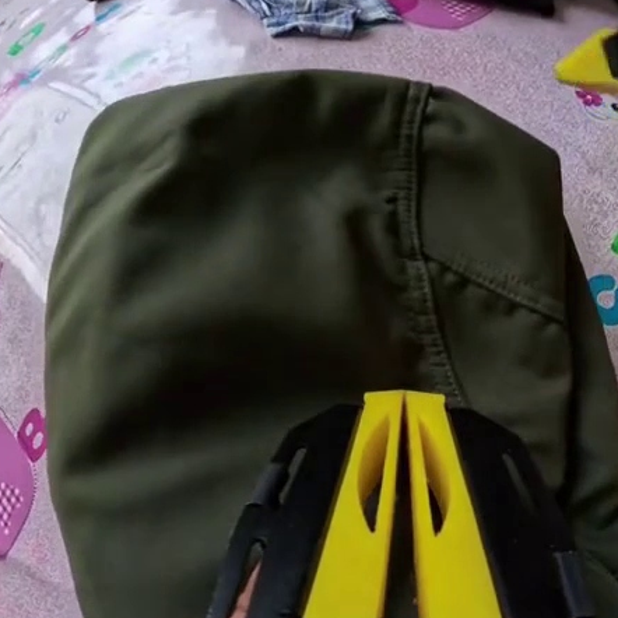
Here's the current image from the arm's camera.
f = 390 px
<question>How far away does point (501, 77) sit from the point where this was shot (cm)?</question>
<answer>38.0 centimeters</answer>
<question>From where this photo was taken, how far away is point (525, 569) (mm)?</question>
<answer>55 millimeters</answer>
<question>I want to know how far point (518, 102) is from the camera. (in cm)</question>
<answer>36.3 centimeters</answer>
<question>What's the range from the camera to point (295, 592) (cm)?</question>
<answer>5.9 centimeters</answer>
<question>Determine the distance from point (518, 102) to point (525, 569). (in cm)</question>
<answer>45.0 centimeters</answer>
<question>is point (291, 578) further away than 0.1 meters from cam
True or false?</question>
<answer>False</answer>
